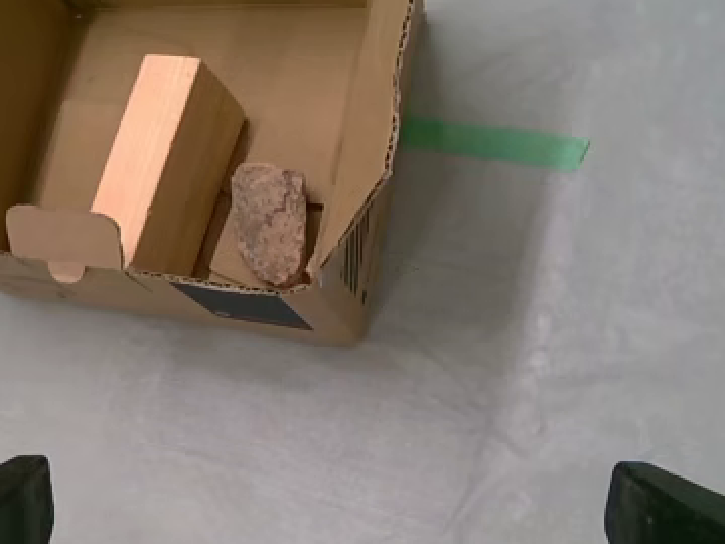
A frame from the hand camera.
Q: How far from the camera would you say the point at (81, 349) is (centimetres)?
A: Looks like 43.7 centimetres.
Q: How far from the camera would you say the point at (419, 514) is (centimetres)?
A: Looks like 37.4 centimetres.
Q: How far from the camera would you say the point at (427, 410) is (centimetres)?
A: Looks like 39.0 centimetres.
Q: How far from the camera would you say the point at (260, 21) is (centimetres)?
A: Looks like 47.7 centimetres.
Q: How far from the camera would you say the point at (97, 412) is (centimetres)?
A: Looks like 42.3 centimetres.
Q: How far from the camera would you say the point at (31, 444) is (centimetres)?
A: Looks like 42.4 centimetres.
